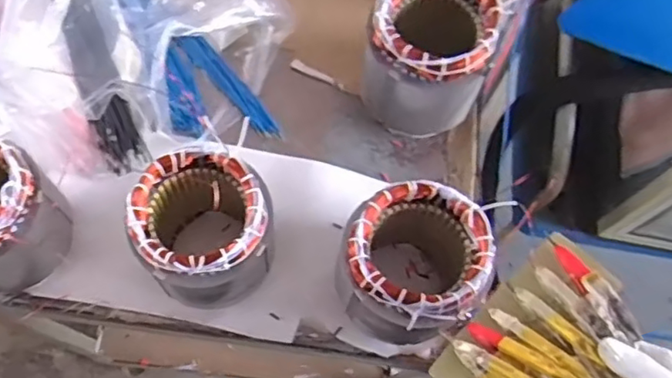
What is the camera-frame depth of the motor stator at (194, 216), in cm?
67.0
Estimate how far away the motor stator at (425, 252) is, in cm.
65.2
